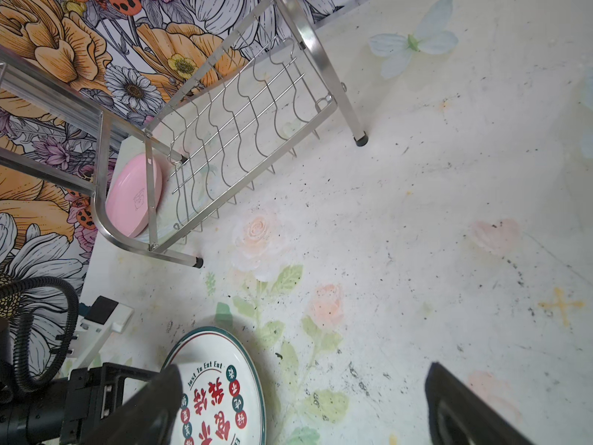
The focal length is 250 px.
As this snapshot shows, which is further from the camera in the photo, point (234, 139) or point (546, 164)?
point (234, 139)

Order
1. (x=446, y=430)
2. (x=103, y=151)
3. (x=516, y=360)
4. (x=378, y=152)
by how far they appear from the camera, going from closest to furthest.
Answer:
(x=446, y=430)
(x=516, y=360)
(x=378, y=152)
(x=103, y=151)

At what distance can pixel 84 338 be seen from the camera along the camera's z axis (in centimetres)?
30.5

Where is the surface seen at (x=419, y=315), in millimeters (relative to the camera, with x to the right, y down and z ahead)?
(118, 84, 231)

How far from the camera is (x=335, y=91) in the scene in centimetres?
25.3

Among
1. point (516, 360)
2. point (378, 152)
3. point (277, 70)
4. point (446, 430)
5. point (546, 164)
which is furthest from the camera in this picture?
point (277, 70)

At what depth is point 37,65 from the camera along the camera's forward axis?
23.27 inches

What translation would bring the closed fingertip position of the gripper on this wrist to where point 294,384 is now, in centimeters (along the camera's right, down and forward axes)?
(-0.4, 11.7, 18.2)

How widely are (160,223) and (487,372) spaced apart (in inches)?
21.61

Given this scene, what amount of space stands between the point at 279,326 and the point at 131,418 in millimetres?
250

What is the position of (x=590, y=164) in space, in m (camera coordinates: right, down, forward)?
(0.243, -0.045, 0.201)

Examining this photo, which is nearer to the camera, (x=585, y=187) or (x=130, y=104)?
(x=585, y=187)

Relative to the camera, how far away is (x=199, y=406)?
331 millimetres

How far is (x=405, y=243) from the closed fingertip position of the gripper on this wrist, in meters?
0.203

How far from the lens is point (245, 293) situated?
34.7 centimetres

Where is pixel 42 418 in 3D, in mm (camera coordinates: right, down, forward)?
(-258, 186, 249)

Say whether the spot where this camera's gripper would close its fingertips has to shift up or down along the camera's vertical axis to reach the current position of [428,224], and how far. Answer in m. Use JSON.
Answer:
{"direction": "up", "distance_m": 0.053}

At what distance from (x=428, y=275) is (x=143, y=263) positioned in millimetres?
511

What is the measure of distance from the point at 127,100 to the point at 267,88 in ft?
1.448

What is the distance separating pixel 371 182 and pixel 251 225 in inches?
7.28

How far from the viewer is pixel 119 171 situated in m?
0.697

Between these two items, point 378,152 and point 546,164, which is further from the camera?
point 378,152

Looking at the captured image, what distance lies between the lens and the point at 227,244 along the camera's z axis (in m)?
0.395

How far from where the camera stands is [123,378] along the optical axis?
277 millimetres

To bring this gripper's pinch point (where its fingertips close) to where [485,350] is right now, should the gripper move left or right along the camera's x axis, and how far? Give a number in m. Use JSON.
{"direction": "right", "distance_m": 0.157}

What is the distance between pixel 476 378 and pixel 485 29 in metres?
0.338

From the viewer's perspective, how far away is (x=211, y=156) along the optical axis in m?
0.485
